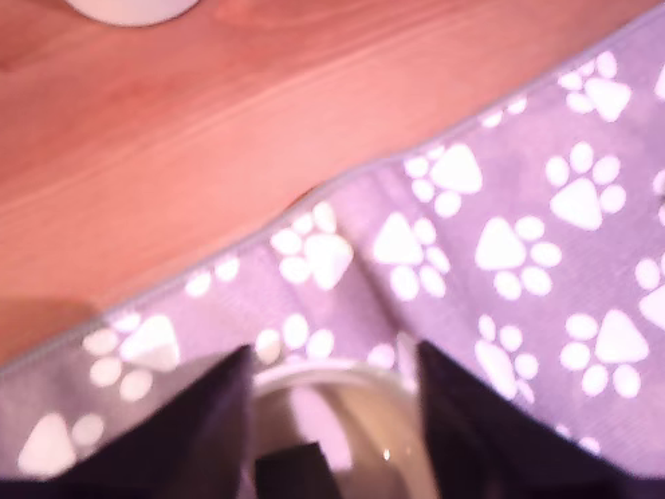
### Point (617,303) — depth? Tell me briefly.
Depth: 9.2 inches.

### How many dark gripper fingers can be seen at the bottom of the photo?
Two fingers

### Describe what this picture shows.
A gripper reaches over a shiny round object on a purple-grey cloth with white paw prints, which lies on a wooden surface with part of a white object at the top edge.

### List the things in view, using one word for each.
Cloth, wood, gripper

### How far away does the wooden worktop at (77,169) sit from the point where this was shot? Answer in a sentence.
Its depth is about 8.9 inches.

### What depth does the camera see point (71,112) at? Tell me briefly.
Approximately 9.1 inches.

